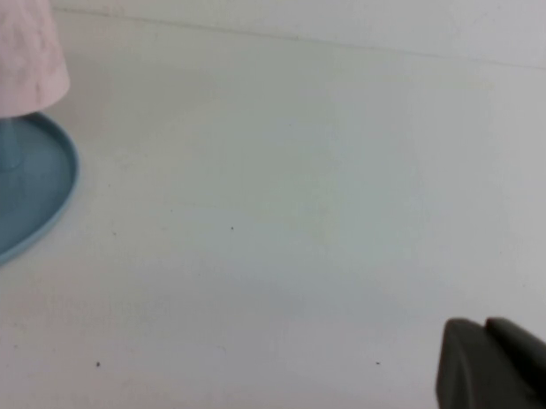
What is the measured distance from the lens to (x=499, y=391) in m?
0.09

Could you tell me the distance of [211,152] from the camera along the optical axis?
40.4 cm

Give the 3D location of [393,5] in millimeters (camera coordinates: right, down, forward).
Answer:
(125, -207, 566)

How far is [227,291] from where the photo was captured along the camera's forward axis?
30.8 centimetres

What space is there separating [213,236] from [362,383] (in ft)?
0.42

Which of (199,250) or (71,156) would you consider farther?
(71,156)

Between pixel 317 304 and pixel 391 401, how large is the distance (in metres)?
0.07

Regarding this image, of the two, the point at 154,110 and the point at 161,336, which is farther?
the point at 154,110

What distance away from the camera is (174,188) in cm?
36.8

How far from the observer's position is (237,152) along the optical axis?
409mm

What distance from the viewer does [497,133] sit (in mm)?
488

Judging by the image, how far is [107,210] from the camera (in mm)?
342

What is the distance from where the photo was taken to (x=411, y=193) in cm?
40.3

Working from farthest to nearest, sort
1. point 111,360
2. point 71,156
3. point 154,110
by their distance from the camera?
point 154,110, point 71,156, point 111,360

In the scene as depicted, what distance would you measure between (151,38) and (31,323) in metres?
0.33

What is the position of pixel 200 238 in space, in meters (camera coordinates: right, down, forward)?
(-0.045, 0.022, 0.336)

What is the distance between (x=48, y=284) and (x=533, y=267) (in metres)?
0.30

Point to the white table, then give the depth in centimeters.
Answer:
(279, 184), 38.8 centimeters
